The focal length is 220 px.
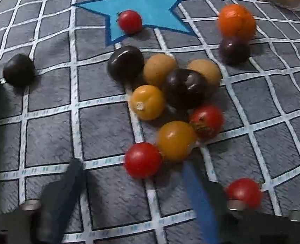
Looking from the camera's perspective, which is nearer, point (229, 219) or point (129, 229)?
point (229, 219)

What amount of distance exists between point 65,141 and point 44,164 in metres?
0.021

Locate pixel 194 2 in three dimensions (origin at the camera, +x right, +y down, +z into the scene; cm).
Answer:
(5.4, -13.7, 21.9)

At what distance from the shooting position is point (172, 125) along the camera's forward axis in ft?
0.395

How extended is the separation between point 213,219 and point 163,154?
0.055 metres

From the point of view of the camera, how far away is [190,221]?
113 millimetres

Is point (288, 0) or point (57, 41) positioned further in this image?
point (288, 0)

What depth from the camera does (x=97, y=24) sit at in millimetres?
187

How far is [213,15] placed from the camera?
0.685 ft

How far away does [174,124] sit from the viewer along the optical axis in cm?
12.0

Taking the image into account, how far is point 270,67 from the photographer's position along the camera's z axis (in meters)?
0.174

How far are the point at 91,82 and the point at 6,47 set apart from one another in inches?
4.20

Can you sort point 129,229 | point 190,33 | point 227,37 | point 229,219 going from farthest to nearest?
point 190,33
point 227,37
point 129,229
point 229,219

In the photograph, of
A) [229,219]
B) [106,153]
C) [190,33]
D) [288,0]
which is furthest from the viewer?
[288,0]

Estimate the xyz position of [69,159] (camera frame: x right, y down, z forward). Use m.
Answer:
(-0.049, 0.023, 0.125)

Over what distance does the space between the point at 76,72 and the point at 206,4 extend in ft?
0.558

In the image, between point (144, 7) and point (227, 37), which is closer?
point (227, 37)

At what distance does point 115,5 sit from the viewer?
0.676 feet

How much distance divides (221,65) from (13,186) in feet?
0.589

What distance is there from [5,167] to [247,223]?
14.0 cm

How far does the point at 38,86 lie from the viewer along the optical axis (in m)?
0.149

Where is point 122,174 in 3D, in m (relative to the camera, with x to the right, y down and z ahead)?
(-0.016, 0.031, 0.124)

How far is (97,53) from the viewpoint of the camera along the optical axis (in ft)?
0.552
